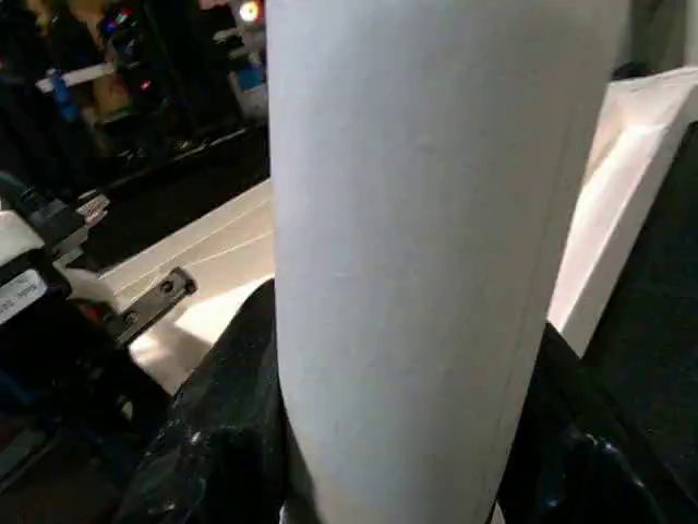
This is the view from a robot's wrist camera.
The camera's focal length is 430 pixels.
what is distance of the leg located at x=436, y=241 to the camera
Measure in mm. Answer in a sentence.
The leg located at x=436, y=241 appears at a camera distance of 50 mm.
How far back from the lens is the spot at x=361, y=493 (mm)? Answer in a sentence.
Measured from the camera, the spot at x=361, y=493 is 66 mm away.
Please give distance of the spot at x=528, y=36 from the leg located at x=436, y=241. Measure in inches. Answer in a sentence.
The real-world distance between the spot at x=528, y=36 and the leg located at x=436, y=241 is approximately 0.9 in.
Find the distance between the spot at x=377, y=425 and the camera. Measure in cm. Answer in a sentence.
In camera coordinates, the spot at x=377, y=425 has a depth of 6.1 cm.
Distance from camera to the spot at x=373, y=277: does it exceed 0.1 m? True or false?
False
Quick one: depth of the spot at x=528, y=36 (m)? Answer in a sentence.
The range from the camera to the spot at x=528, y=36 is 0.042 m.
